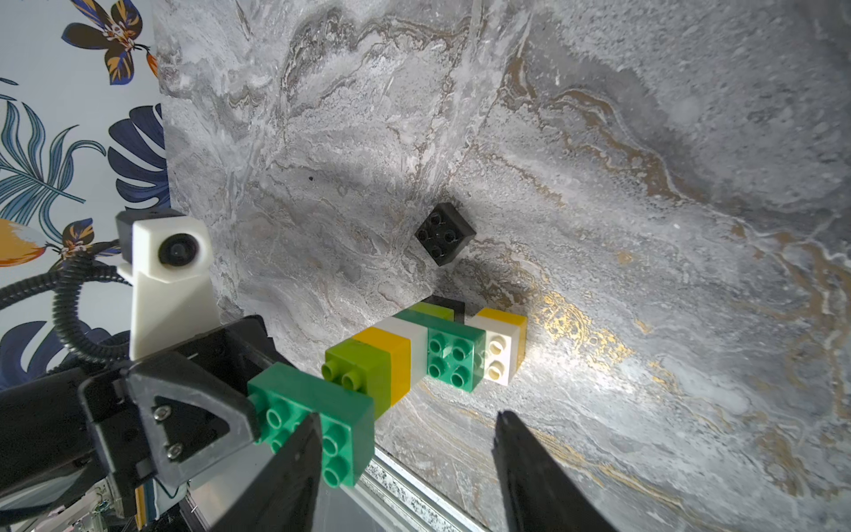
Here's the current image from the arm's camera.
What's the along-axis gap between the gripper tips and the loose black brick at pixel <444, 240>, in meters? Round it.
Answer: Around 0.14 meters.
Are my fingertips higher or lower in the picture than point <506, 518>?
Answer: Higher.
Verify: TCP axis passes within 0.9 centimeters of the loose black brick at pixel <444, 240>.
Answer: No.
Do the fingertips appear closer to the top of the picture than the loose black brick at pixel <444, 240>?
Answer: No.
